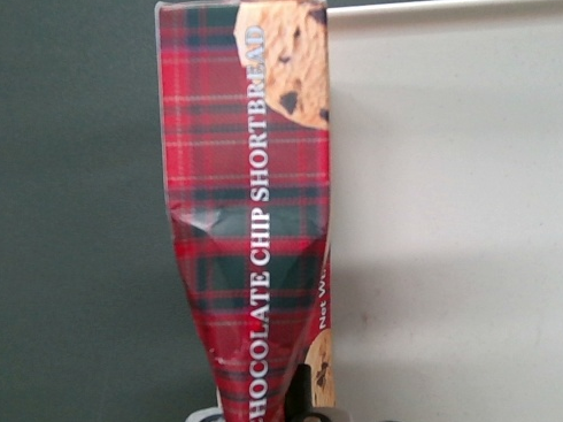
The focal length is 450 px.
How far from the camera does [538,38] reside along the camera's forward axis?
191mm

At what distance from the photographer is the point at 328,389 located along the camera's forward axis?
0.16m

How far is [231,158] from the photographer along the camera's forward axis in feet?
0.30

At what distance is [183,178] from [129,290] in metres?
0.14

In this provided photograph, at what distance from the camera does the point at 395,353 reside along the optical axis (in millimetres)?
208

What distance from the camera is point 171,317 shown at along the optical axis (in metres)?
0.22

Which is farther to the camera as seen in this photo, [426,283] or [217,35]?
[426,283]

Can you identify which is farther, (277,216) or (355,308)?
(355,308)

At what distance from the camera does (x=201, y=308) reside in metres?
0.09

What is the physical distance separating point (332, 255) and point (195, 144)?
126 millimetres

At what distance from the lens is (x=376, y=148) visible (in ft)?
0.66

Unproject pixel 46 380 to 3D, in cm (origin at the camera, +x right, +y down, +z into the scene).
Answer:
(-11.9, 8.6, 22.6)

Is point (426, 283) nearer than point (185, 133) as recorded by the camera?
No

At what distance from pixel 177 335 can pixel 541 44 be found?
21.2 cm

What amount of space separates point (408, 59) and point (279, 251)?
14.0 cm

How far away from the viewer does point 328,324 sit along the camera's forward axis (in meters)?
0.16

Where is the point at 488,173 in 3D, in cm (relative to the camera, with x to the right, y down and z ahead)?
(9.3, -1.7, 19.7)
